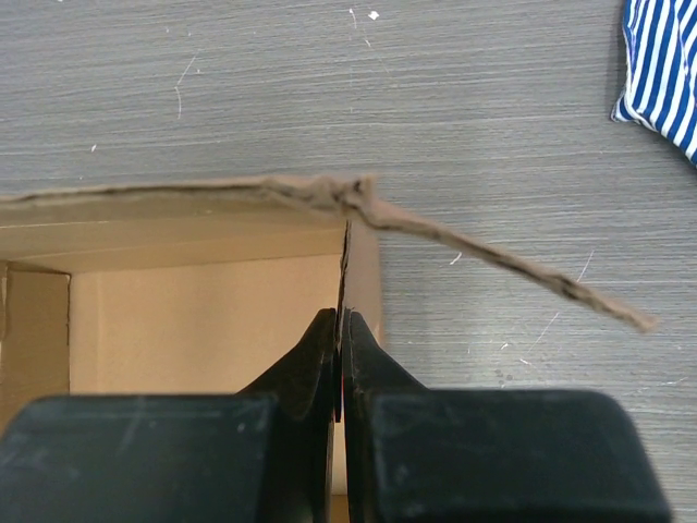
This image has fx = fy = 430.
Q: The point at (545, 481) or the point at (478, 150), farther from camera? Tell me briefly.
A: It would be the point at (478, 150).
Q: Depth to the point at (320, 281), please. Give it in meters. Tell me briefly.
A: The point at (320, 281) sits about 0.326m away.
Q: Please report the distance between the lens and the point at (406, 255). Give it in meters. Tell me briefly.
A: That's 0.326m.
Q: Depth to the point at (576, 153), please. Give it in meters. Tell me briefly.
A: Looks like 0.320m.
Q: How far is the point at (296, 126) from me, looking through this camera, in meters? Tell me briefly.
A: Around 0.346m.
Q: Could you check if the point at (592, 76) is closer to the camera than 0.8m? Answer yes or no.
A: Yes.
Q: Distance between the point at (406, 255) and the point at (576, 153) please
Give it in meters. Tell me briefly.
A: Looks like 0.149m.
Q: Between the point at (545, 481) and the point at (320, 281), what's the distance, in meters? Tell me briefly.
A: Around 0.298m.
